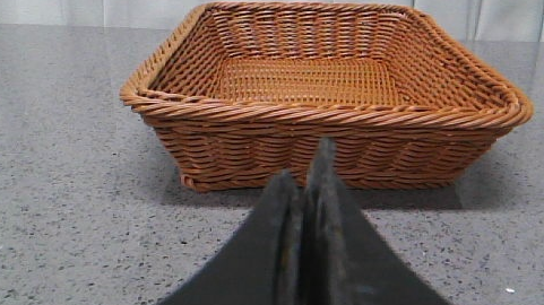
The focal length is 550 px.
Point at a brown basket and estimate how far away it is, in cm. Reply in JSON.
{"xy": [327, 115], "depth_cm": 29.9}
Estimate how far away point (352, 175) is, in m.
0.342
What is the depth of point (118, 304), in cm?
24.8
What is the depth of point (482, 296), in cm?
26.3
